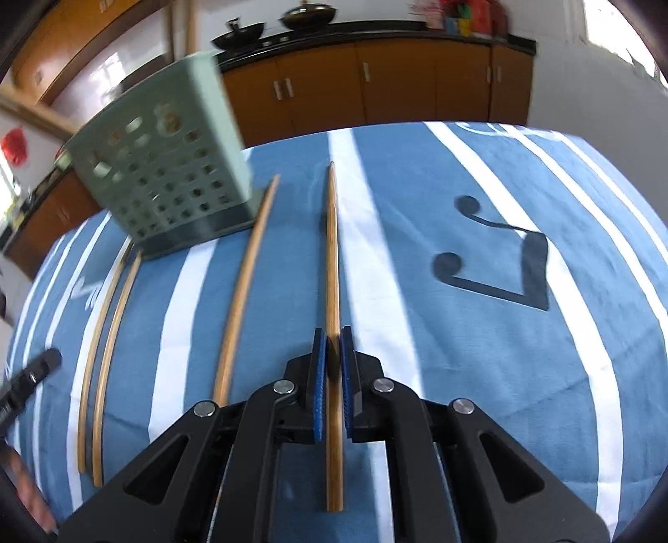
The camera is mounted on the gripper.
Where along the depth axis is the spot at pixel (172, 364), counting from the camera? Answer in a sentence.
From the lens, the spot at pixel (172, 364) is about 13.3 cm away.
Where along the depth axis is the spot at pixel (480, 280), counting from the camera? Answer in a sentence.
From the lens, the spot at pixel (480, 280) is about 13.8 cm away.
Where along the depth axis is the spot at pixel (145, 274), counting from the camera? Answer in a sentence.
From the lens, the spot at pixel (145, 274) is about 19.1 cm away.
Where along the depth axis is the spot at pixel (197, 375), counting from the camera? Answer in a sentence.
From the lens, the spot at pixel (197, 375) is about 12.7 cm away.
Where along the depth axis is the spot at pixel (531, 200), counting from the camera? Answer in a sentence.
From the lens, the spot at pixel (531, 200) is about 17.6 cm away.
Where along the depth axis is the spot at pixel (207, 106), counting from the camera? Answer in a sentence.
From the lens, the spot at pixel (207, 106) is about 12.1 cm away.
